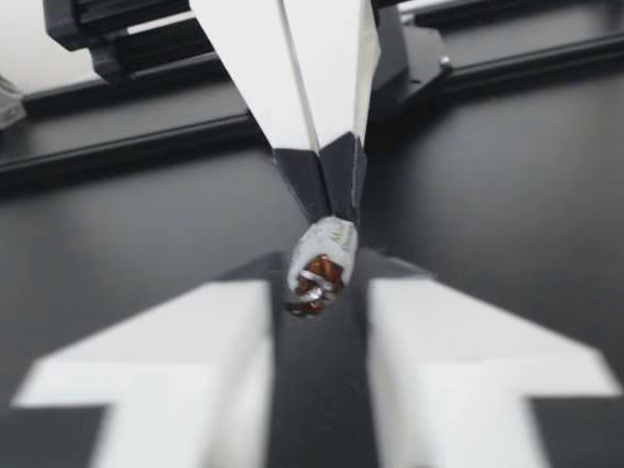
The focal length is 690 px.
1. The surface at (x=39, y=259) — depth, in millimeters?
That's 583mm.
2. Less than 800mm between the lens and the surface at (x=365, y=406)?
Yes
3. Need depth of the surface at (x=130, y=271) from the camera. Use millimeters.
Close to 540mm.
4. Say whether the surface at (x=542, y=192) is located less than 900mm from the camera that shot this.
Yes
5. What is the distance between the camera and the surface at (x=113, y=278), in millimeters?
Close to 538mm.
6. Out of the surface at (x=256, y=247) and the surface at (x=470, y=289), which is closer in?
The surface at (x=470, y=289) is closer.
